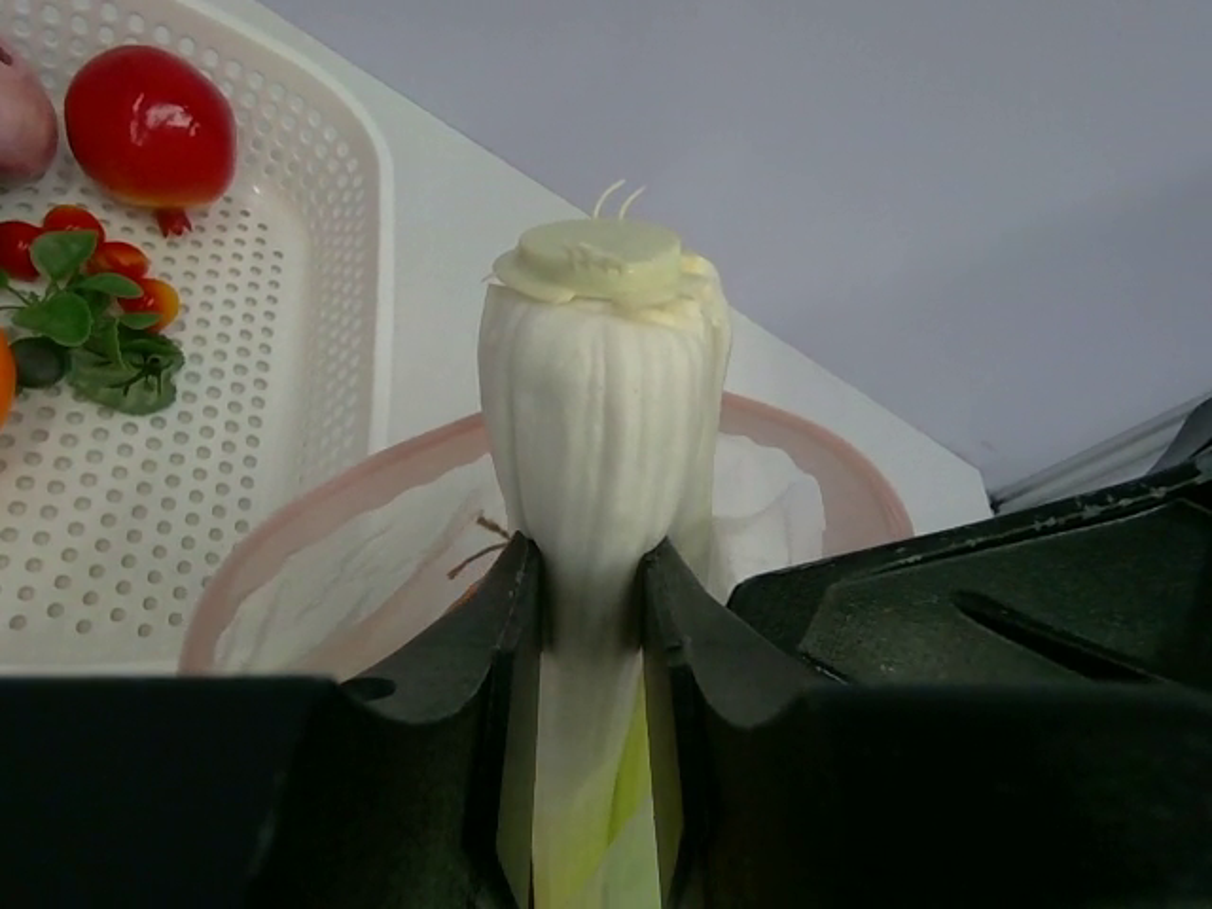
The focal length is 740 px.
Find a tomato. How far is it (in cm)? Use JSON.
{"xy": [19, 235], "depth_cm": 33.2}
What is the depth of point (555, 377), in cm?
11.8
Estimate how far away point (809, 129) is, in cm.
58.1
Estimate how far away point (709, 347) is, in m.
0.131
